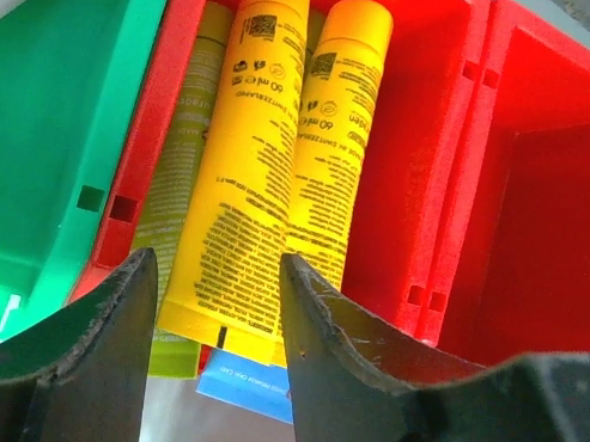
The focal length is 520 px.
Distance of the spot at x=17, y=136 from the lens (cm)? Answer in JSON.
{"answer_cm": 19.7}

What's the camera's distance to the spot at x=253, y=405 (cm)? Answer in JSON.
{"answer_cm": 19.4}

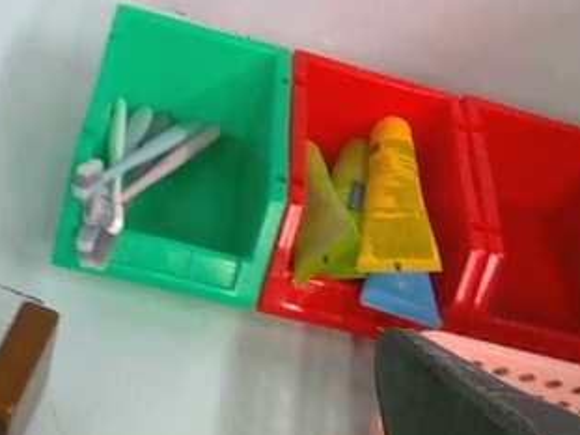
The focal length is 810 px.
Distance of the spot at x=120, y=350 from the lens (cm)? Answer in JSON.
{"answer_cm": 44.9}

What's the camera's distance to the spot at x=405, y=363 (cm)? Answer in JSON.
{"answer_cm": 13.7}

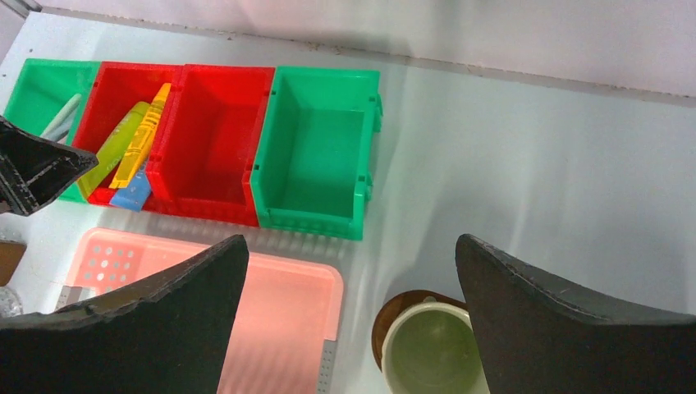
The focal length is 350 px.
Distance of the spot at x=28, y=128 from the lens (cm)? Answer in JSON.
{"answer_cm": 47.3}

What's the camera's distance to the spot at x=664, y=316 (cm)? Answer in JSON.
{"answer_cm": 6.2}

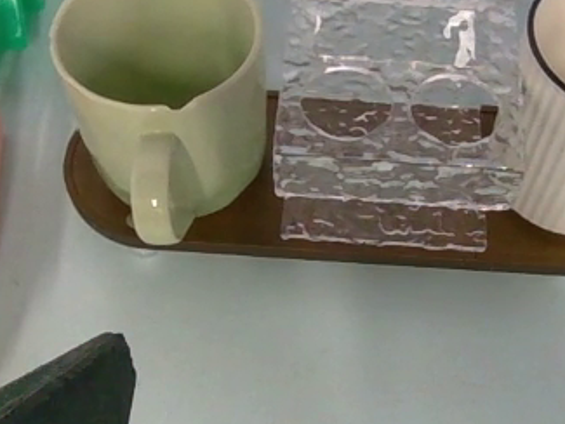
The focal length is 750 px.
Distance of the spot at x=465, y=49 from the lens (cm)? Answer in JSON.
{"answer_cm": 31.9}

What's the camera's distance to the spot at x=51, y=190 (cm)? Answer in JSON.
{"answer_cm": 41.4}

